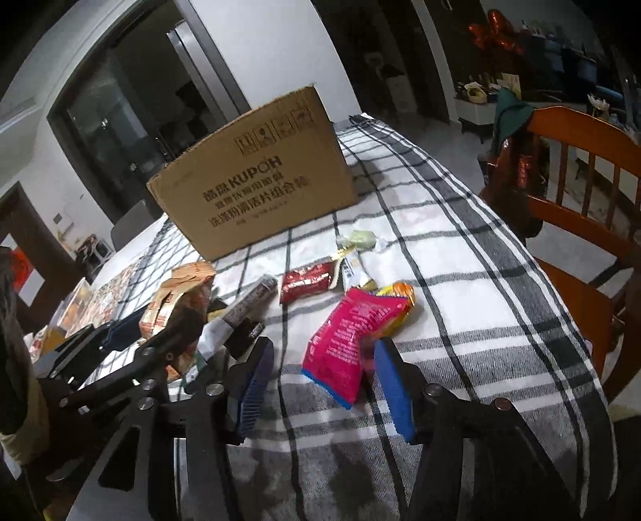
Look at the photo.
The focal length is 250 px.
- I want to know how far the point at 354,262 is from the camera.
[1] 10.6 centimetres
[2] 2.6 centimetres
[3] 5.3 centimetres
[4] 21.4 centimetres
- 4
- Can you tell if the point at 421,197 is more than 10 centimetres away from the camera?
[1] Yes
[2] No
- 1
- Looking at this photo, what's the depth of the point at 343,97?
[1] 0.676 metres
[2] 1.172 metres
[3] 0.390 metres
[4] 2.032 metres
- 2
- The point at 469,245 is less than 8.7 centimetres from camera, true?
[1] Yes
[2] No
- 2
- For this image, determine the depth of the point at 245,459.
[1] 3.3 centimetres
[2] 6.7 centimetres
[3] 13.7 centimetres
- 3
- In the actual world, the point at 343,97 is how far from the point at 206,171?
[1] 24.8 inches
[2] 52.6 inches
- 2
